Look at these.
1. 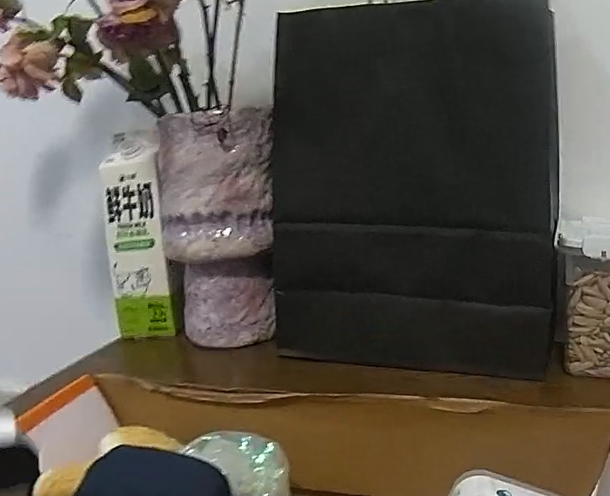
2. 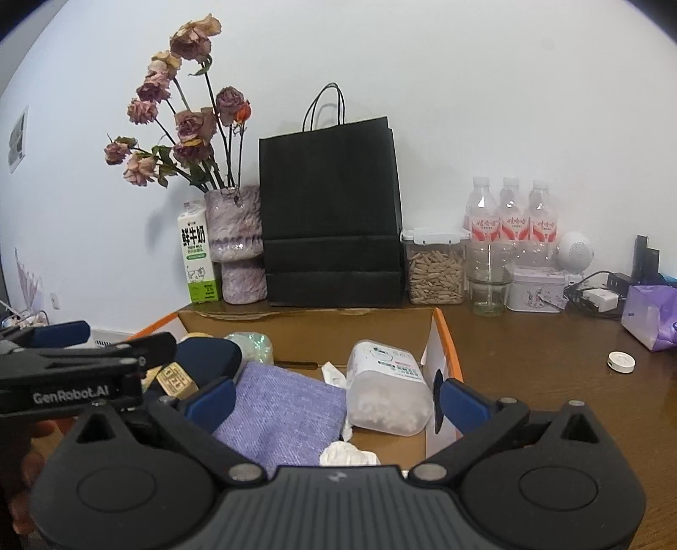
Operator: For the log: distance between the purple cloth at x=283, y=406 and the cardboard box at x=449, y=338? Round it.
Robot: Roughly 14 cm
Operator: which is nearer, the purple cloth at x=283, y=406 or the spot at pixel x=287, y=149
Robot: The purple cloth at x=283, y=406
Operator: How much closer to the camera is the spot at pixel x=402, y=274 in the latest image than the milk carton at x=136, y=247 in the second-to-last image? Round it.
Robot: 15 cm
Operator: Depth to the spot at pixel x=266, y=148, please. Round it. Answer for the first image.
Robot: Roughly 62 cm
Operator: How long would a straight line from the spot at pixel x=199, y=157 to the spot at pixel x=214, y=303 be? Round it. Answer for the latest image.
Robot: Roughly 32 cm
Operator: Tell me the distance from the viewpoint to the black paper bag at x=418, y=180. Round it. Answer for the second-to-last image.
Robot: Roughly 52 cm
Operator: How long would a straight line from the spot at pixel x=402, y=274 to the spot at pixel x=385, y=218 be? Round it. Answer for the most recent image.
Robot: Roughly 10 cm
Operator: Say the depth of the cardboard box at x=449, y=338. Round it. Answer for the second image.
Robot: Roughly 24 cm
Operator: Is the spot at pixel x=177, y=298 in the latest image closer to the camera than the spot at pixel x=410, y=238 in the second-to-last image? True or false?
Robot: False
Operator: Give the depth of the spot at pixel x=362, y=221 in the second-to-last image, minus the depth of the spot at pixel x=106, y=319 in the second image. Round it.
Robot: -44 cm
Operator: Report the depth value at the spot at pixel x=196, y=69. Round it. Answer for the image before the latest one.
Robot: Roughly 61 cm
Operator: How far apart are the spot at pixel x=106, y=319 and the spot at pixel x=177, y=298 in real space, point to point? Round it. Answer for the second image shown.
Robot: Roughly 48 cm
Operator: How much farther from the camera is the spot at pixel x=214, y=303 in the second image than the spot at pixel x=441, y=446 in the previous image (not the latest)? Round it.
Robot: 35 cm
